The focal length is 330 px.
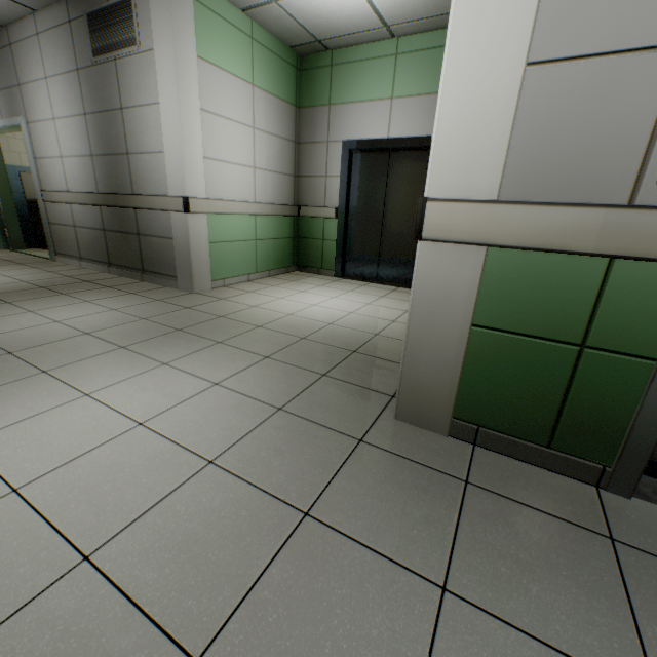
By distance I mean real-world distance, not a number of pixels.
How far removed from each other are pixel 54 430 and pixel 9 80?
21.2 feet

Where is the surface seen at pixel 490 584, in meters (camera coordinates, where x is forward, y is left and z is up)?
(1.03, -0.50, -0.80)

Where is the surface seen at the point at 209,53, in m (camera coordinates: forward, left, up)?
(3.73, 1.35, 3.12)

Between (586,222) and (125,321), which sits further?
(125,321)

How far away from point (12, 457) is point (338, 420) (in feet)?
4.80

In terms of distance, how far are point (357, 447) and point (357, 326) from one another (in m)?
1.80

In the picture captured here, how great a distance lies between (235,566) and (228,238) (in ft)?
13.7

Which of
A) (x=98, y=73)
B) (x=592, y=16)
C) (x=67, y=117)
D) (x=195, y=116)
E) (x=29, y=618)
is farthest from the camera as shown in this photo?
(x=67, y=117)

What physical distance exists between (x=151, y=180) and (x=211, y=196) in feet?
2.40

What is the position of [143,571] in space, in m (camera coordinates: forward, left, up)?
(1.01, 0.57, -0.74)

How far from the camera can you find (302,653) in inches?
33.1

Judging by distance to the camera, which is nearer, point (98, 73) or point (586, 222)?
point (586, 222)

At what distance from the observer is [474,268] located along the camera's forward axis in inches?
56.3

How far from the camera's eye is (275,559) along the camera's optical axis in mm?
1062

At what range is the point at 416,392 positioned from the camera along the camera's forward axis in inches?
67.9

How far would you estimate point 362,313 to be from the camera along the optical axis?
3.74 meters

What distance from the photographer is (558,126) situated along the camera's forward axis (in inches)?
47.1

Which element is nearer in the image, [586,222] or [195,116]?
[586,222]

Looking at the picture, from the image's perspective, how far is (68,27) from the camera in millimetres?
4043

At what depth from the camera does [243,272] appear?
16.2 ft

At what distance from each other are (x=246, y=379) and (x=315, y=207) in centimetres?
414

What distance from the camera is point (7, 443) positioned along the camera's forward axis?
4.88ft

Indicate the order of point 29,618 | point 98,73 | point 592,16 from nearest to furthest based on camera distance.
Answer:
point 29,618, point 592,16, point 98,73
